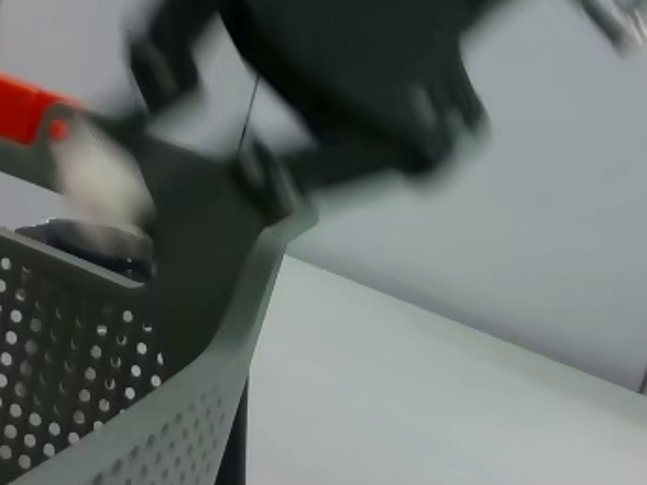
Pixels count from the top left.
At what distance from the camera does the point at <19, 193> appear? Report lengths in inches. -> Estimated at 27.7 in.
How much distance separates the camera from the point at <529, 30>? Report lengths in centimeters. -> Approximately 89.7 cm.
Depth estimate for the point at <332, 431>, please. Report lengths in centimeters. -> 67.9 cm.
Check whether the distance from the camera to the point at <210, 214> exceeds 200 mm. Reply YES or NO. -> YES
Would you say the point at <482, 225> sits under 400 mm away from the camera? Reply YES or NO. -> NO
